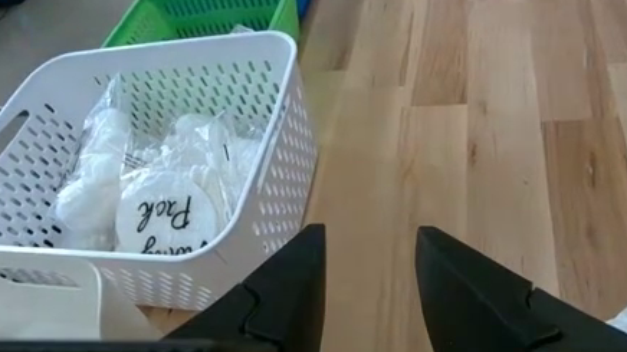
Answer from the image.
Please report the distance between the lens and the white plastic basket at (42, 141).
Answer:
About 0.32 metres.
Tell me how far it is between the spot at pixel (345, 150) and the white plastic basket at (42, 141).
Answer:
roughly 0.20 metres
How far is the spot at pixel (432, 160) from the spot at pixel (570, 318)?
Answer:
Around 0.23 metres.
